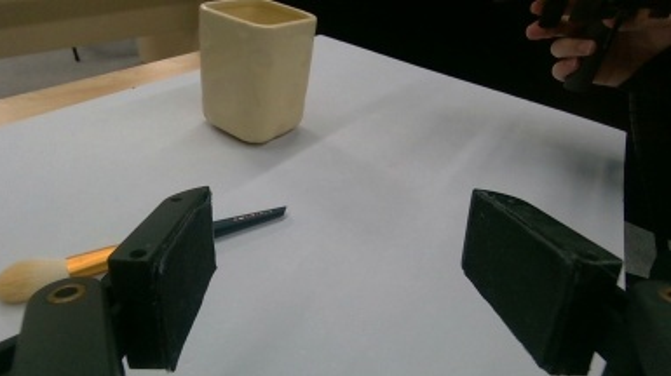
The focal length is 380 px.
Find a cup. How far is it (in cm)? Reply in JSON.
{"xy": [257, 32], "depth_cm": 29.6}
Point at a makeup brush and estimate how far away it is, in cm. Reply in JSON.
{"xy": [33, 274], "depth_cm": 21.1}
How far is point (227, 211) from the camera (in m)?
0.292
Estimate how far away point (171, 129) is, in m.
0.374
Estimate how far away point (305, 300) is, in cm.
23.7
